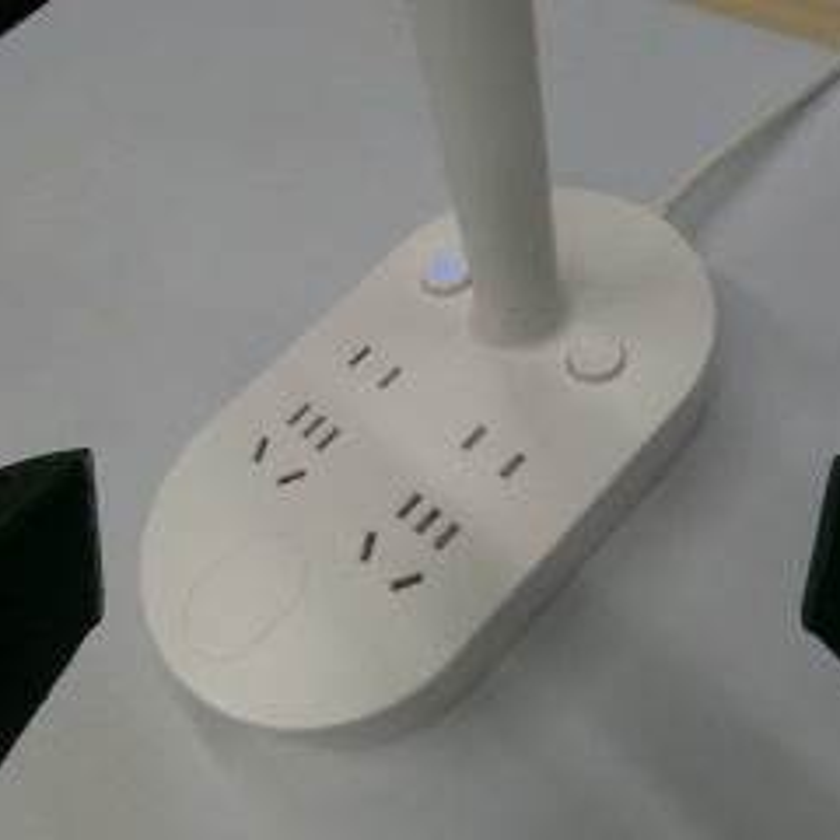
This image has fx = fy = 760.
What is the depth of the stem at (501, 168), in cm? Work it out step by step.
Real size ≈ 2.2 cm
Edge pixels: (447, 173), (548, 164)
Apparent size = √((548 - 447)² + (173 - 164)²) = 101 px
Distance = focal length · real size / apparent size = 760 · 2.2 / 101 = 16.6 cm
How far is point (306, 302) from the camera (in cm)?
27.4
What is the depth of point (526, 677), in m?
0.19
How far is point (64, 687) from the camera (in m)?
0.22
